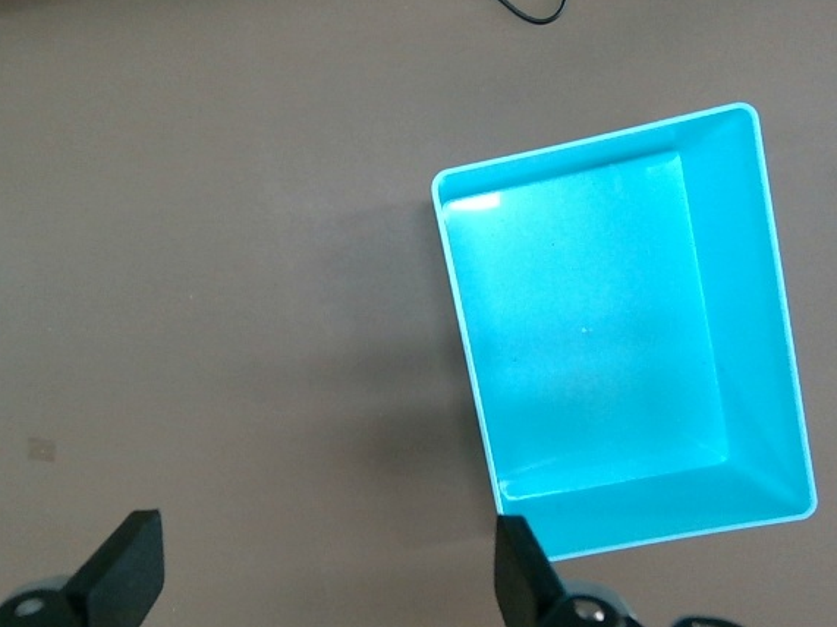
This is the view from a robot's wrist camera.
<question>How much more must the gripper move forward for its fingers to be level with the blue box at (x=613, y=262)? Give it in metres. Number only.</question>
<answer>0.364</answer>
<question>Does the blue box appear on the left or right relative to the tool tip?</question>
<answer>right</answer>
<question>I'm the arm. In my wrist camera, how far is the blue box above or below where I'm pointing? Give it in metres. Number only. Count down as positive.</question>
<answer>-0.073</answer>
